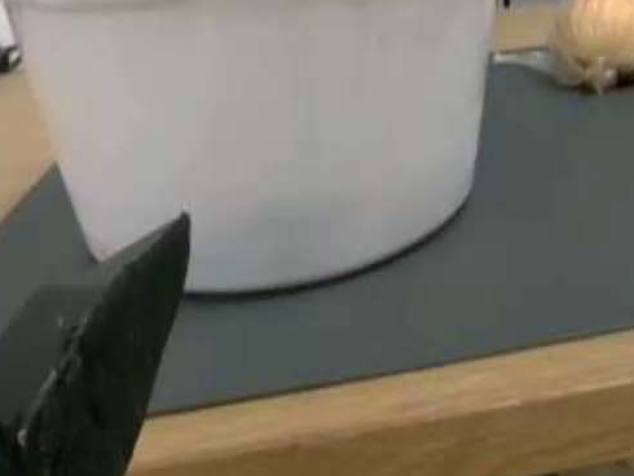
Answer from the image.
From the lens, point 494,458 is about 19.5 cm away.
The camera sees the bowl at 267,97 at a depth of 21.1 cm.
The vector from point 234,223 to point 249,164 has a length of 1.9 cm.
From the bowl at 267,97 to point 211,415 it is 8.0 cm.
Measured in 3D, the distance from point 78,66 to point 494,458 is 16.9 cm.
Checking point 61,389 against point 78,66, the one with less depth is point 61,389.
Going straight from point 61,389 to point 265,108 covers 13.3 cm.
